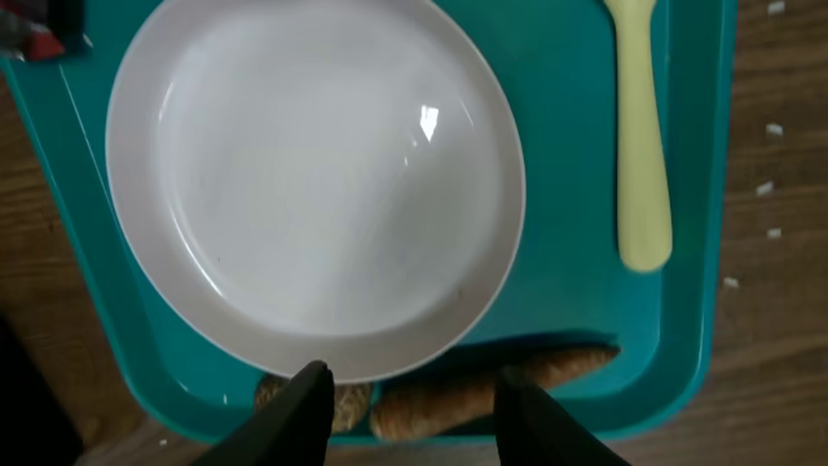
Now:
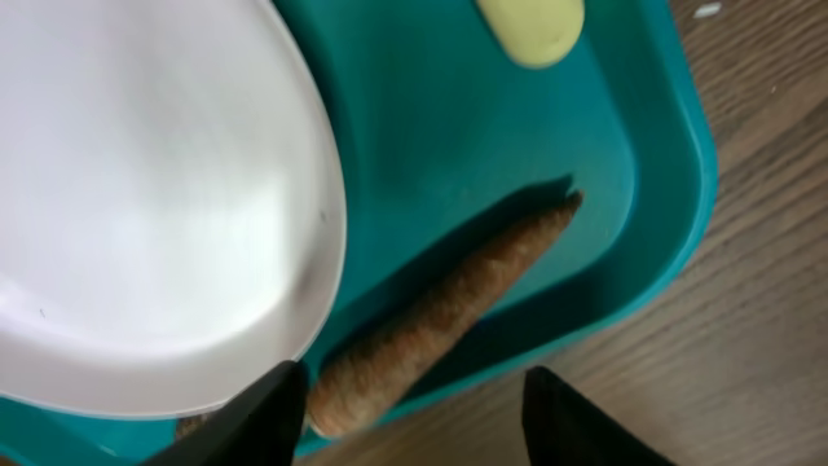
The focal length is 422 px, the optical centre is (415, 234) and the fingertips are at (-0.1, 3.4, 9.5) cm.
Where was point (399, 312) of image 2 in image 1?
[469, 371]
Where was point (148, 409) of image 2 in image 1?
[249, 357]
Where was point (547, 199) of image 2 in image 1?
[599, 342]
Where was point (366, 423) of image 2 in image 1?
[417, 438]
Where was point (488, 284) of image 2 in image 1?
[544, 379]
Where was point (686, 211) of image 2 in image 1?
[678, 389]
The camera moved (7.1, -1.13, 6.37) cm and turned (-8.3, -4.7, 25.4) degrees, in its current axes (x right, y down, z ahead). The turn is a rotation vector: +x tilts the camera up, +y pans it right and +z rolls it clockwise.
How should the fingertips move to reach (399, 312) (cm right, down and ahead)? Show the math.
Match in image 1: (469, 371)
Lens distortion: small
Corrected for the turn = (469, 371) rotated by (8.3, 4.7, -25.4) degrees = (541, 267)
Disparity in x = 541 − 399 = 142 px
Pixels from centre = 541 − 415 = 126 px
Depth = (focal length × move right − pixels from centre × move ahead) / disparity = (422 × 7.1 − 126 × 6.37) / 142 = (2996.2 − 802.62) / 142 = 2193.58 / 142 = 15.4 cm
Right of the camera = (x − centre x) × depth / focal length = (399 − 415) × 15.4 / 422 = -0.6 cm
Down from the camera = (y − centre y) × depth / focal length = (312 − 234) × 15.4 / 422 = 2.8 cm
From the fingertips = (right, down, depth) − fingertips = (-0.6, 2.8, 15.4) − (-0.1, 3.4, 9.5) = (-0.5, -0.6, 5.9) cm
Would the fingertips close on that exact spot? no
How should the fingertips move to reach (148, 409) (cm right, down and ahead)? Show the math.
Match in image 1: (249, 357)
Lens distortion: small
Corrected for the turn = (249, 357) rotated by (8.3, 4.7, -25.4) degrees = (343, 340)
Disparity in x = 343 − 148 = 195 px
Pixels from centre = 343 − 415 = -72 px
Depth = (focal length × move right − pixels from centre × move ahead) / disparity = (422 × 7.1 − (-72) × 6.37) / 195 = (2996.2 − (-458.64)) / 195 = 3454.84 / 195 = 17.7 cm
Right of the camera ≈ -11.4 cm
Down from the camera ≈ 7.5 cm
From the fingertips = (right, down, depth) − fingertips = (-11.4, 7.5, 17.7) − (-0.1, 3.4, 9.5) = (-11.3, 4.1, 8.2) cm
Would the fingertips close on that exact spot? no
